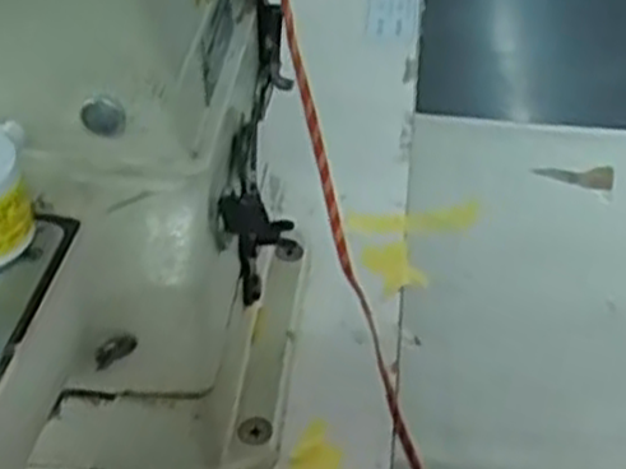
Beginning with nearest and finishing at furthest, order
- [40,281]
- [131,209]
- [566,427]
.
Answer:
[40,281] → [131,209] → [566,427]

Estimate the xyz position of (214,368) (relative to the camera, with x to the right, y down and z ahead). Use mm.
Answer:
(-40, 55, 394)

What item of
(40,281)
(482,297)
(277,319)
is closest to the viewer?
(40,281)

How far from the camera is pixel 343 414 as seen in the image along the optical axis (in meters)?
0.454

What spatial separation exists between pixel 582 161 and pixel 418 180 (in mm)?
160

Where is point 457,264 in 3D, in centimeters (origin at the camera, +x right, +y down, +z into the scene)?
(12.5, 2.6, 82.1)

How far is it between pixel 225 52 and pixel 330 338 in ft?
0.565

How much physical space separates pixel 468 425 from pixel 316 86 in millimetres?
267

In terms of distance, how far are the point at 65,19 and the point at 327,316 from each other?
0.777 ft

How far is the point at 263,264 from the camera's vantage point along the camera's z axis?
50.5 centimetres

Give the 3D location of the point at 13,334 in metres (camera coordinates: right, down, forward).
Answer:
(-0.087, 0.029, 0.287)

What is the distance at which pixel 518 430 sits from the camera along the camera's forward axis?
68.1cm

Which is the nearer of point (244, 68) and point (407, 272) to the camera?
point (244, 68)

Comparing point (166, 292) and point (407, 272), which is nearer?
point (166, 292)

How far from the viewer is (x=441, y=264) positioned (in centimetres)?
81.8

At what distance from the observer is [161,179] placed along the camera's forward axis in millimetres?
341

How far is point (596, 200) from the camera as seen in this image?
34.04 inches

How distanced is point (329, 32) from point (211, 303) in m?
0.364

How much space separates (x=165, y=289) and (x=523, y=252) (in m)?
0.543

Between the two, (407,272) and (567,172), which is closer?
(407,272)

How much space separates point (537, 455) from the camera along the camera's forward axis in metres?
0.671

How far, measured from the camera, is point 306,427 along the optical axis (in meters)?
0.450

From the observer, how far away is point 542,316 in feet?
2.542
